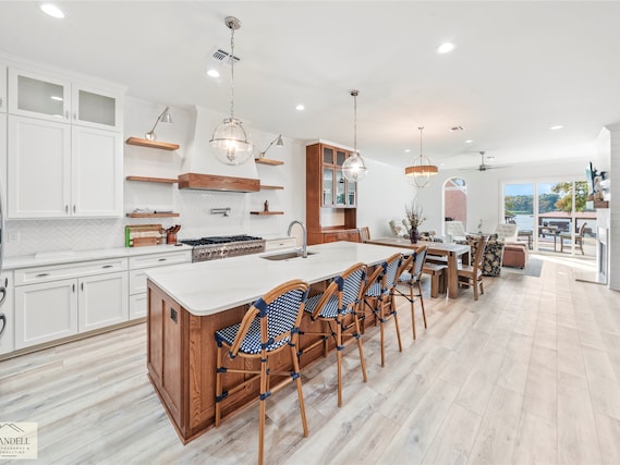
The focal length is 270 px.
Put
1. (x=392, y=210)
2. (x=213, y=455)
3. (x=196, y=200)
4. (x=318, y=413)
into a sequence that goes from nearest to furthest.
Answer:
(x=213, y=455) → (x=318, y=413) → (x=196, y=200) → (x=392, y=210)

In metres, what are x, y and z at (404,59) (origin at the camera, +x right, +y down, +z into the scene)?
(0.91, -1.64, 2.54)

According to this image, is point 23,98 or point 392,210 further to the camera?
point 392,210

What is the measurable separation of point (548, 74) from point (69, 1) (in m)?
4.29

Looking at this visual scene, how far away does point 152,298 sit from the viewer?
2.11 meters

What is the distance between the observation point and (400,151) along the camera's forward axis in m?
6.57

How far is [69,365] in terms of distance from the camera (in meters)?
2.48

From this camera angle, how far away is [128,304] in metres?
3.16

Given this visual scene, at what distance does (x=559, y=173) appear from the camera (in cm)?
745

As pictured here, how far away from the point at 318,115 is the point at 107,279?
3419 mm

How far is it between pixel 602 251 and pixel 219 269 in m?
7.12

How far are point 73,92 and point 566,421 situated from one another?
16.9 feet

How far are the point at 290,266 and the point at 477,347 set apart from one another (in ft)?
6.70

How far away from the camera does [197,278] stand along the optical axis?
78.4 inches

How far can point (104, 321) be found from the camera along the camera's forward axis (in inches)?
119

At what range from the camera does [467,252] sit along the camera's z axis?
4.72 metres

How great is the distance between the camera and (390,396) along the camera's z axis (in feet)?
6.51

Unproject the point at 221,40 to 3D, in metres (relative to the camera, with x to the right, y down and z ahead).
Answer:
(-0.75, -1.65, 2.39)

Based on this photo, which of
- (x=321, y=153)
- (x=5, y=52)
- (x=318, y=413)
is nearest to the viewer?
(x=318, y=413)

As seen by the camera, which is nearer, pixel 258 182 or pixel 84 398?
pixel 84 398

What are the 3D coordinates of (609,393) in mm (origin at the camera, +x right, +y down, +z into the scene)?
(2246, 1204, 1932)

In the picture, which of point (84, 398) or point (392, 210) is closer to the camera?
point (84, 398)

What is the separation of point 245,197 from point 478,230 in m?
7.63
